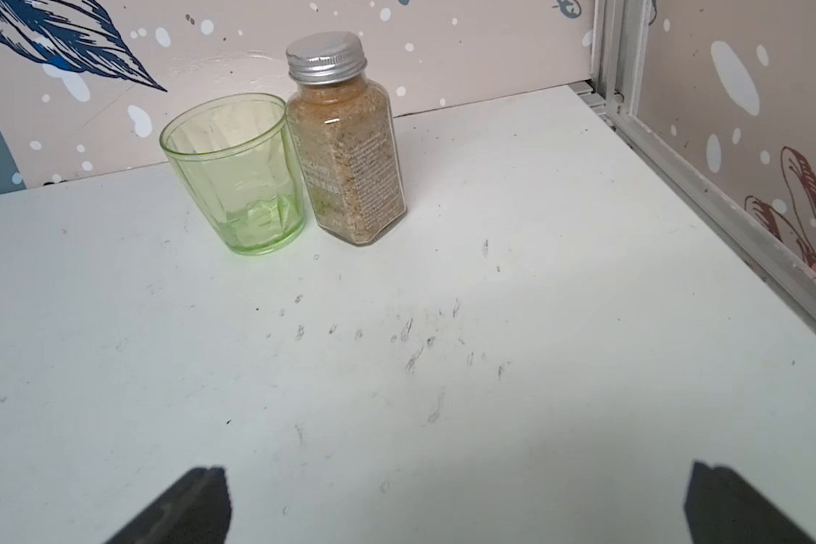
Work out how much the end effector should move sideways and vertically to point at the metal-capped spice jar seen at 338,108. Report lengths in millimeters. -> The move is 67 mm to the left and 14 mm up.
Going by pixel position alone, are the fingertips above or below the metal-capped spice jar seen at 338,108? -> In the picture, the fingertips are below the metal-capped spice jar seen at 338,108.
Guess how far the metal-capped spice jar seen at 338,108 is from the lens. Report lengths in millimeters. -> It's roughly 271 mm from the lens.
